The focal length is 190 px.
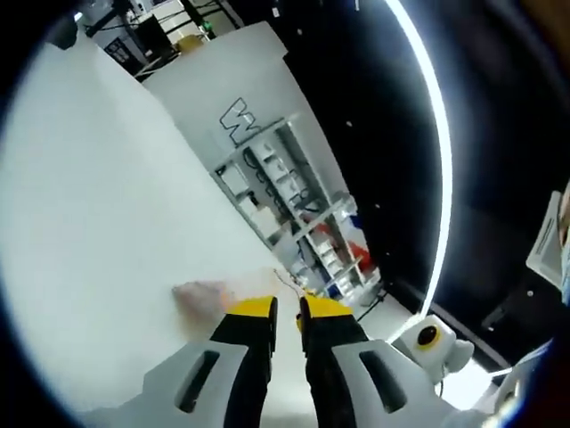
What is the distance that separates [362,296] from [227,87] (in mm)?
5432

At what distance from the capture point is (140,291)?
0.101 metres

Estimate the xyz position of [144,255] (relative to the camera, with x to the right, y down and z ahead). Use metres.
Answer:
(-0.131, 0.038, 0.133)

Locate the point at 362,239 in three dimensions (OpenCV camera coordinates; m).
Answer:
(1.926, 0.676, 4.616)

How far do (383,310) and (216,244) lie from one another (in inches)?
185.06

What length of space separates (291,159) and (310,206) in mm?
1022

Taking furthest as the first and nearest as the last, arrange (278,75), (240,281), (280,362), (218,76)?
(278,75) > (218,76) > (240,281) > (280,362)

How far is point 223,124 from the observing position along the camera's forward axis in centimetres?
240.3

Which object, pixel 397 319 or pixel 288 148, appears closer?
pixel 288 148

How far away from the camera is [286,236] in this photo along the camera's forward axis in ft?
6.551

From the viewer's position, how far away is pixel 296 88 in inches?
102.70

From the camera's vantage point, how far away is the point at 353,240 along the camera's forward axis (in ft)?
14.696

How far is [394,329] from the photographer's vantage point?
331.0 centimetres

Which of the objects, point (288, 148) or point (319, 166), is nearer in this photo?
point (288, 148)

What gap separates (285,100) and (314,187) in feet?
5.096

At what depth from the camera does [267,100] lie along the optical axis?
8.263 ft

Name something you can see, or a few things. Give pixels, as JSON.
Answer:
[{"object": "white table", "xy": [107, 223]}]

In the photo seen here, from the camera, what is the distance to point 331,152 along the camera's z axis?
338.5cm
